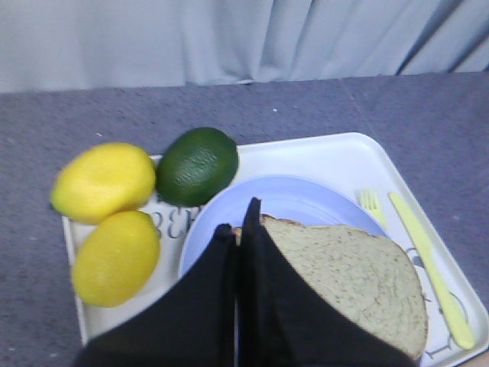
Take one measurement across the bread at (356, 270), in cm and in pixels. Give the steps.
Real span ≈ 14.7 cm
Opposite edges: (280, 219), (427, 318)
Apparent span = √((427 - 280)² + (318 - 219)²) = 177 px
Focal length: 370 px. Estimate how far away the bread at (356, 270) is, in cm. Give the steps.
Depth = focal length × real span / apparent span = 370 × 14.7 / 177 = 30.7 cm
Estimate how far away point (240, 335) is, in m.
0.099
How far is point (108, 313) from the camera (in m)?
0.305
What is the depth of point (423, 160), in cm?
53.2
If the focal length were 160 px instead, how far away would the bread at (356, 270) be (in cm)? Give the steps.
Depth = focal length × real span / apparent span = 160 × 14.7 / 177 = 13.3 cm
